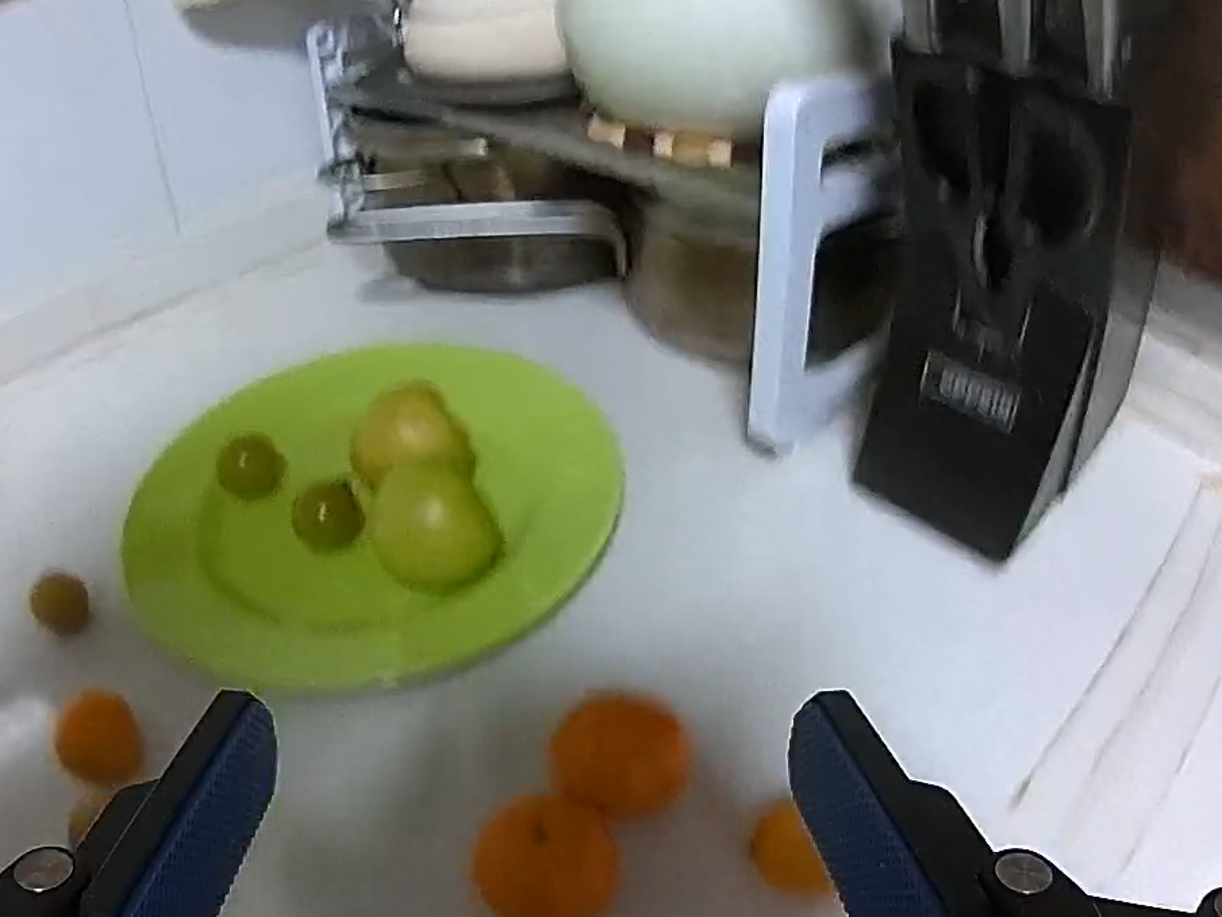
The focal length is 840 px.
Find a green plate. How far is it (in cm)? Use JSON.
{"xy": [223, 580], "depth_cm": 33.0}
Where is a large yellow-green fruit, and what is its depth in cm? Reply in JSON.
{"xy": [434, 532], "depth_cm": 29.7}
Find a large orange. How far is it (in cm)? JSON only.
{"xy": [546, 855], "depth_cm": 20.2}
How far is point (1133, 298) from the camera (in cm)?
27.5
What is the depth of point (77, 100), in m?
0.460
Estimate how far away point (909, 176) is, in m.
0.264
